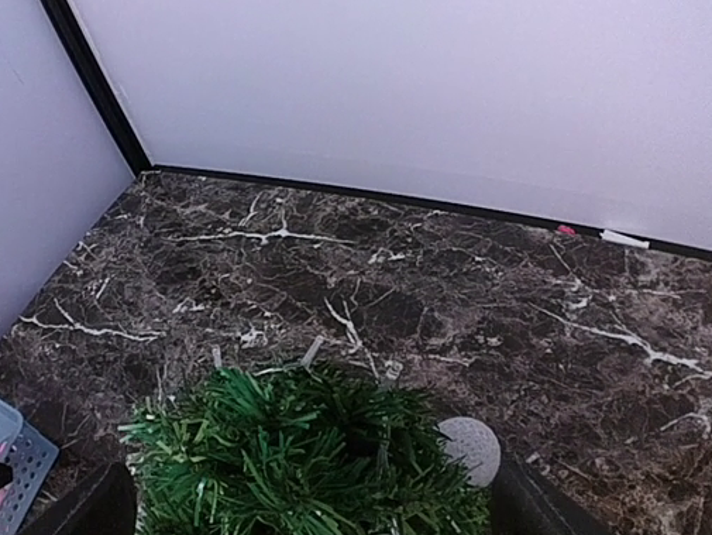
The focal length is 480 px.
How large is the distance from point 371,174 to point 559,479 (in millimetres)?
453

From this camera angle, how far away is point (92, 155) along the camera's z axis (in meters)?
0.755

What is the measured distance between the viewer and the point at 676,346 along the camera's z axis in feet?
1.394

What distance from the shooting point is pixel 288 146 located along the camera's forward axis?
26.76 inches

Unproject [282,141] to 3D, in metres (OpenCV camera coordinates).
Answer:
(-0.105, -0.182, 0.678)

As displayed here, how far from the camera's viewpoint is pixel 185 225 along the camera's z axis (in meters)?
0.682

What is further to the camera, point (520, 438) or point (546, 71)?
point (546, 71)

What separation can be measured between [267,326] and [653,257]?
1.511 ft

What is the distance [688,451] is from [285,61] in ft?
2.036

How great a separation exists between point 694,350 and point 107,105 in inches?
36.52

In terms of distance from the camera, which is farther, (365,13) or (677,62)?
(365,13)

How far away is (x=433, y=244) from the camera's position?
574 millimetres

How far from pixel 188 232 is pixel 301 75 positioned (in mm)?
277

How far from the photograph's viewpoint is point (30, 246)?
0.665m

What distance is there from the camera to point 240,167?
2.496ft

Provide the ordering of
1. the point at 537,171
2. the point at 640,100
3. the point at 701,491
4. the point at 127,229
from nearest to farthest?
the point at 701,491
the point at 640,100
the point at 537,171
the point at 127,229

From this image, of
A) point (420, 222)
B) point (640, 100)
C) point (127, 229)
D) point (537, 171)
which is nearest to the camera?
point (640, 100)

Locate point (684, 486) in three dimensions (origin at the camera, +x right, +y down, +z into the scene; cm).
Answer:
(29.7, 19.5, 33.6)

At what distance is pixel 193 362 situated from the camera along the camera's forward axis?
519 mm

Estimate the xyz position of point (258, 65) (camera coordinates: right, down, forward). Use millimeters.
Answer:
(-124, -263, 584)

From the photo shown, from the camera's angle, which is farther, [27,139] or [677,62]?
[27,139]

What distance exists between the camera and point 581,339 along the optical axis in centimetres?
45.6

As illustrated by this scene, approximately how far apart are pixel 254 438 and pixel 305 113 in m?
0.535
